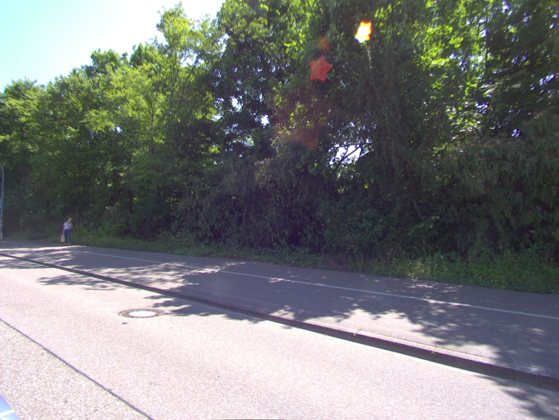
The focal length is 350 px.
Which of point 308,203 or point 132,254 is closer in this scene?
point 308,203

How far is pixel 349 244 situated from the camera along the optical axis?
10355mm

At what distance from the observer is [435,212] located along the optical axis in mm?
10690

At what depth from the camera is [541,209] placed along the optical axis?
8.22m

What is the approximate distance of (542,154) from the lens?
24.8 feet

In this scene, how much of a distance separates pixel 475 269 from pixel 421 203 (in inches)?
119

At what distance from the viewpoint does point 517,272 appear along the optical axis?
8.17 m

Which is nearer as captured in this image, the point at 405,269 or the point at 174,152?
the point at 405,269

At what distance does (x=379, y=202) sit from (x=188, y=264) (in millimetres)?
6608

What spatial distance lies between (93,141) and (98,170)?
2.13 meters

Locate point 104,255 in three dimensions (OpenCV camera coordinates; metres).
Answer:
(-7.81, 1.97, 15.10)

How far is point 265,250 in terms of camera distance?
1276 centimetres

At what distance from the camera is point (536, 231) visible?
9.42 m

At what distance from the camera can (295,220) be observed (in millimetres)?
14118

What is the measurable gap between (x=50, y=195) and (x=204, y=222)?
1722 cm

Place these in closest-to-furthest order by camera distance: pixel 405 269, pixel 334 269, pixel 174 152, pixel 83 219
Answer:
pixel 405 269
pixel 334 269
pixel 174 152
pixel 83 219

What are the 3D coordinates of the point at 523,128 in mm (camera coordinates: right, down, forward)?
(5950, -1925, 8974)

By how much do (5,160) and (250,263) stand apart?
2903cm

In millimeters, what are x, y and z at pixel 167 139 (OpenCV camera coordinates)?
(-7458, -4526, 22630)

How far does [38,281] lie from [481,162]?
11.3 metres

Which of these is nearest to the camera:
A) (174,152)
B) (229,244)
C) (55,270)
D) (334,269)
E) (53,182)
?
(334,269)

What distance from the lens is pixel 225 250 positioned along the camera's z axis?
46.3ft
